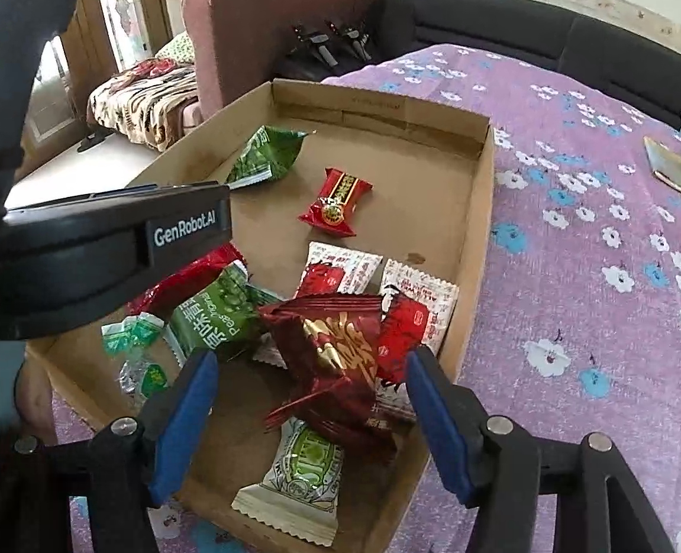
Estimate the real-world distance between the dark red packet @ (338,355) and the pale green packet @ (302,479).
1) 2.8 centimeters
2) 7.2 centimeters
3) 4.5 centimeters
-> 3) 4.5 centimeters
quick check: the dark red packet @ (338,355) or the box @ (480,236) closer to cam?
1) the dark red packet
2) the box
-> 1) the dark red packet
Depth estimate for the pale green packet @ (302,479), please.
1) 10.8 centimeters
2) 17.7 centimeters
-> 1) 10.8 centimeters
